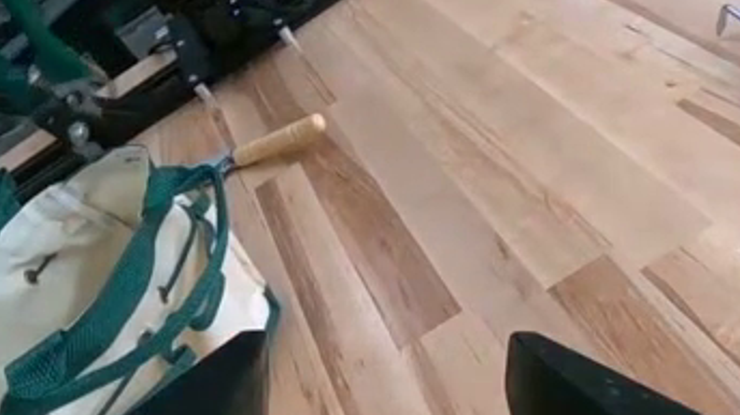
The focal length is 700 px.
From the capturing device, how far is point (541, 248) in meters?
0.409

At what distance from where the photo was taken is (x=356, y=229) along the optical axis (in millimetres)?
492

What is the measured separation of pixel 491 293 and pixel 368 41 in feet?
1.119

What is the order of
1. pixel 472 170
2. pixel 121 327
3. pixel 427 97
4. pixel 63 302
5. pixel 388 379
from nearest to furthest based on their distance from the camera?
pixel 121 327
pixel 388 379
pixel 63 302
pixel 472 170
pixel 427 97

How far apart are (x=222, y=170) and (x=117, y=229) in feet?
0.608

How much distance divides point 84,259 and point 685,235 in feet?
1.154

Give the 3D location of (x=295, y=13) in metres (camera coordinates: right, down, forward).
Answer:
(-0.082, -0.208, 0.755)

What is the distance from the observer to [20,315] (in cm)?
40.4

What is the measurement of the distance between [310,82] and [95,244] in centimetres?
29.4

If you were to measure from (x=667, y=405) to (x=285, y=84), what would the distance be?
63.0cm

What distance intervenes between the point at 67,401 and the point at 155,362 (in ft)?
0.152

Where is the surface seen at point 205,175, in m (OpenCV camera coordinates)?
(-0.082, -0.016, 0.342)

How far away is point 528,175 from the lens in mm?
455

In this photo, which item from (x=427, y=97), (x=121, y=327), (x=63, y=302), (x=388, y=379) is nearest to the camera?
(x=121, y=327)

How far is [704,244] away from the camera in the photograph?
365 mm

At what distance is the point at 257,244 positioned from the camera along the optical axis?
530 millimetres

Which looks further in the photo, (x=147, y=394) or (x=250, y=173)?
(x=250, y=173)

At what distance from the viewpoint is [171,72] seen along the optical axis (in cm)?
78.8

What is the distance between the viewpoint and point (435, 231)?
45.6 centimetres

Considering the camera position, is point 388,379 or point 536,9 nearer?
point 388,379

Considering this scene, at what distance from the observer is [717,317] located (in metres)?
0.335

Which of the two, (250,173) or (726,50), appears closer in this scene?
(726,50)

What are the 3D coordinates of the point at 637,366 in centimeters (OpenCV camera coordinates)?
(12.7, 7.6, 33.5)
